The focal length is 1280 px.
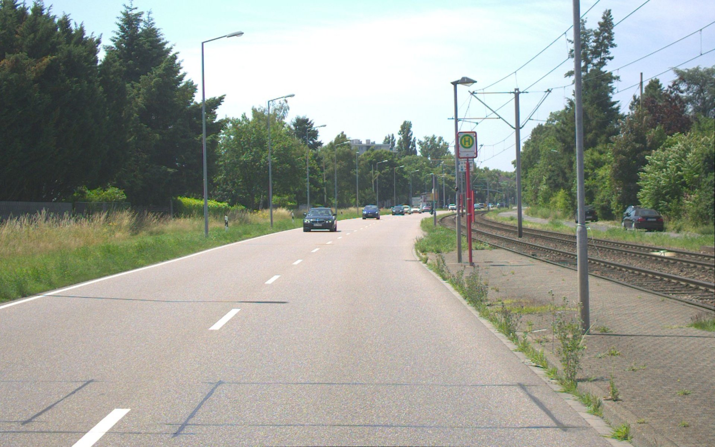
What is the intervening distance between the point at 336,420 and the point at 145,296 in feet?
40.4

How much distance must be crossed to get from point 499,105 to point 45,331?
49.3 m

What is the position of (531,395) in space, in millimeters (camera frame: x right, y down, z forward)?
(1460, 1455, 10568)

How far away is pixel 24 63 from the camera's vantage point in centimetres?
5391

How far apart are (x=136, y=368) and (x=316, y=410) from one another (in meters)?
2.90

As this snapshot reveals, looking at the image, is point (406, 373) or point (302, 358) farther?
point (302, 358)

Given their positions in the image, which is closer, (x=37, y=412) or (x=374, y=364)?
(x=37, y=412)

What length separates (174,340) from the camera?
14377 mm

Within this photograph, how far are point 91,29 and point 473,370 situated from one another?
51.3 metres

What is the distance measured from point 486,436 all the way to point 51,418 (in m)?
3.08

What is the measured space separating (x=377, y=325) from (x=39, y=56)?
133 feet

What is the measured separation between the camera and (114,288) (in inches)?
923

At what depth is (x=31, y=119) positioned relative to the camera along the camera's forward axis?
179 feet

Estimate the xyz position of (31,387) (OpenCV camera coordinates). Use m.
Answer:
(-2.73, 1.41, 10.74)

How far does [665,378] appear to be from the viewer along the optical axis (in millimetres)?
10720

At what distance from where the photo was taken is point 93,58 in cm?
5923

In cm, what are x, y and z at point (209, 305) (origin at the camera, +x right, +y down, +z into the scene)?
(-221, 130, 1933)

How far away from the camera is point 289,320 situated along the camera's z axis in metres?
16.8

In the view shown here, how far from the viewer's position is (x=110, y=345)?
45.6 ft

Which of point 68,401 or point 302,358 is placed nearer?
point 68,401

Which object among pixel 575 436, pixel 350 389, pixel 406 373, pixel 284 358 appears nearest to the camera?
pixel 575 436

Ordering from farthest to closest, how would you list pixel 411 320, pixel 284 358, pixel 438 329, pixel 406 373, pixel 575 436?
1. pixel 411 320
2. pixel 438 329
3. pixel 284 358
4. pixel 406 373
5. pixel 575 436

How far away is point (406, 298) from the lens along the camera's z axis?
20.8 meters
